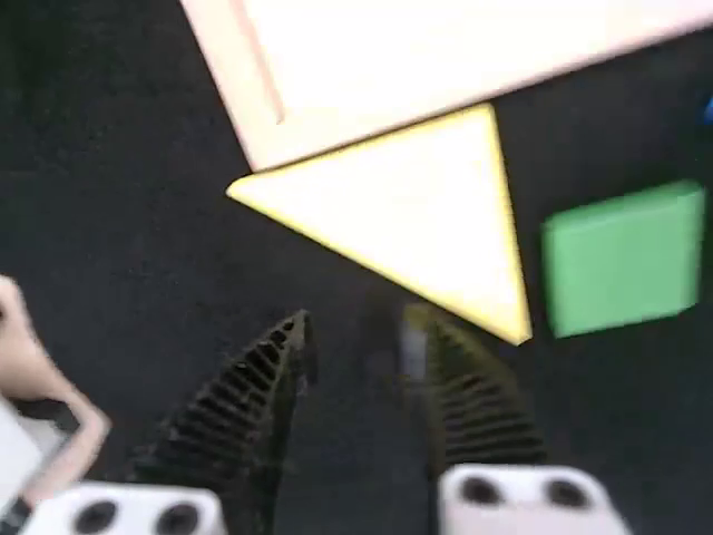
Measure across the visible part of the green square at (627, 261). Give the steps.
True size ≈ 3.8 cm
Endpoints: (614, 198), (641, 321)
Size in pixels = √((641 − 614)² + (321 − 198)²) = 126 px
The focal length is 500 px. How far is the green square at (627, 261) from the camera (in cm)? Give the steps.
Depth = focal length × true size ÷ size in pixels = 500 × 3.8 ÷ 126 = 15.1 cm
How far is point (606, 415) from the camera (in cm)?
18.0
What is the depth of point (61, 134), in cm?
13.7
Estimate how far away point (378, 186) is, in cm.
14.2
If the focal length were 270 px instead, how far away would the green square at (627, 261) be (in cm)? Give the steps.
Depth = focal length × true size ÷ size in pixels = 270 × 3.8 ÷ 126 = 8.1 cm
